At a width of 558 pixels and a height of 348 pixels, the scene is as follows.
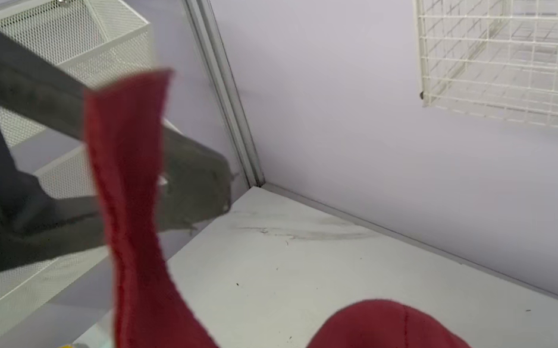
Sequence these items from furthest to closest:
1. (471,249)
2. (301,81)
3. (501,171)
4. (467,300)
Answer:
1. (301,81)
2. (471,249)
3. (467,300)
4. (501,171)

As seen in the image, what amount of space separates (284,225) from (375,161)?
0.20 metres

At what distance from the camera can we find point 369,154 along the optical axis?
603 mm

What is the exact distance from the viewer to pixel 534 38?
1.154ft

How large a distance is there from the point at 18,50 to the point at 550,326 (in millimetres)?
545

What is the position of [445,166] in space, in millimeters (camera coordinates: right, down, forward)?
(223, -8, 512)

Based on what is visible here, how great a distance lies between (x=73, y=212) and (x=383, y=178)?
53.6 cm

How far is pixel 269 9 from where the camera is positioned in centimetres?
60.3

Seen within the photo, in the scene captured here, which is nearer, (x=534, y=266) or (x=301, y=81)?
(x=534, y=266)

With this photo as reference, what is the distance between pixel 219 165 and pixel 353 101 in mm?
503

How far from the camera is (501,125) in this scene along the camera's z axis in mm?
434

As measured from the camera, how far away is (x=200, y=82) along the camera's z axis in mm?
750

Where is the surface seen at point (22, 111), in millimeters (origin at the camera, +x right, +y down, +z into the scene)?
(-54, -12, 94)

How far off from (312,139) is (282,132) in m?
0.07

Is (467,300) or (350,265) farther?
(350,265)

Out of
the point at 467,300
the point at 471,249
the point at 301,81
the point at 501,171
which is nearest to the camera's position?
the point at 501,171

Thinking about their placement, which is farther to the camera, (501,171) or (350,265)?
(350,265)

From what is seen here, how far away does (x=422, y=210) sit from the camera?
0.58 meters

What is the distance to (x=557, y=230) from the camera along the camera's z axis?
0.44 meters

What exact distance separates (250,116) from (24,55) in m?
0.69

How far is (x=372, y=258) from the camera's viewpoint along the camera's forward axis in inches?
23.39

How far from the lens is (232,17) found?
670mm

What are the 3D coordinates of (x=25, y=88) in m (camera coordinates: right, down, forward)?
(-0.052, -0.016, 0.092)
